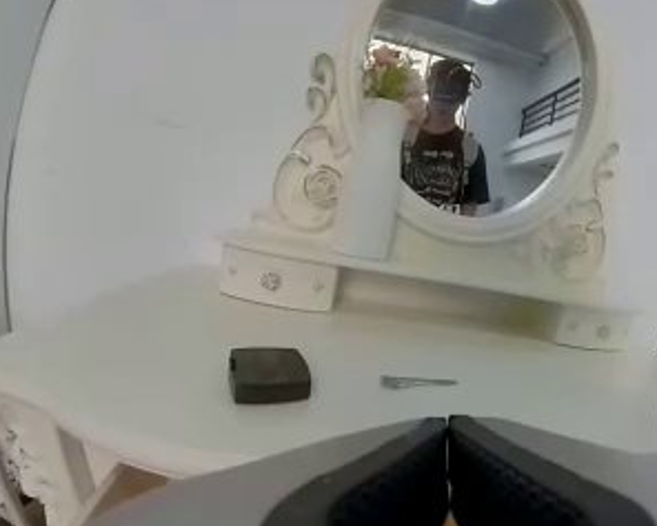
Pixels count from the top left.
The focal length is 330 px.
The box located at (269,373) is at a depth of 11.3 inches.
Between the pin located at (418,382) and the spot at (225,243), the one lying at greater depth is the spot at (225,243).
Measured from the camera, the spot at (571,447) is 2.7 inches away.
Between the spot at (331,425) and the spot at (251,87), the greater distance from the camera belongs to the spot at (251,87).
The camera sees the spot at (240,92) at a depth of 23.7 inches.
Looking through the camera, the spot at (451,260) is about 22.8 inches away.
